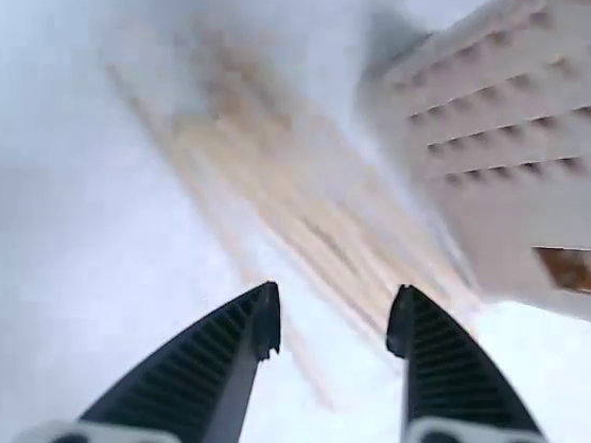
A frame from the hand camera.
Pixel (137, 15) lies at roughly 22.3 centimeters from the camera.
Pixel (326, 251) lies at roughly 25.9 centimeters from the camera.
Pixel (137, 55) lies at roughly 22.3 centimeters from the camera.
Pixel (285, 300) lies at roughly 25.2 centimeters from the camera.
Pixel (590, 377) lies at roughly 33.1 centimeters from the camera.
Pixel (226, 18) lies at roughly 23.8 centimeters from the camera.
